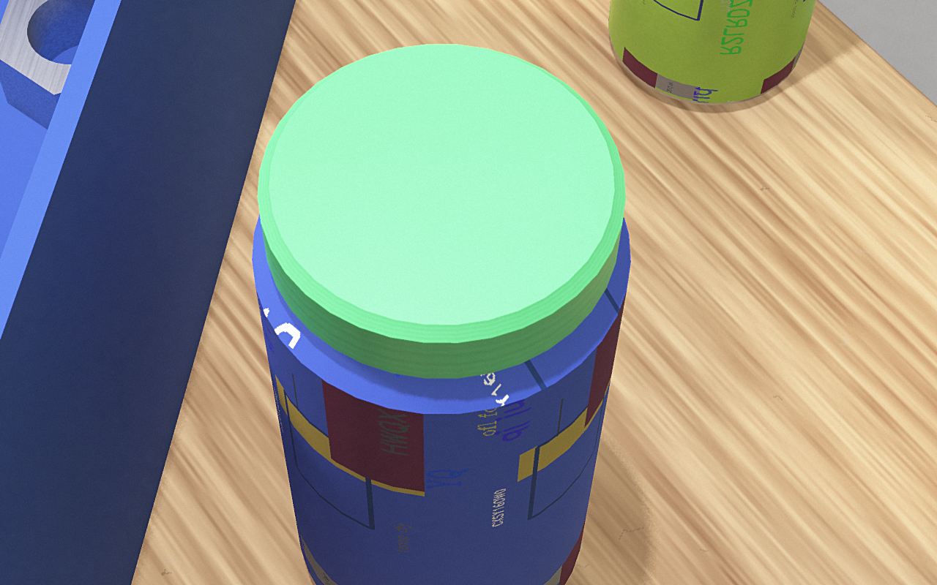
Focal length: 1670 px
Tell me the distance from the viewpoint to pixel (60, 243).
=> approx. 287 millimeters
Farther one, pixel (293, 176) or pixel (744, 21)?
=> pixel (744, 21)
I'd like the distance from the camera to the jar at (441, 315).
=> approx. 251 millimeters
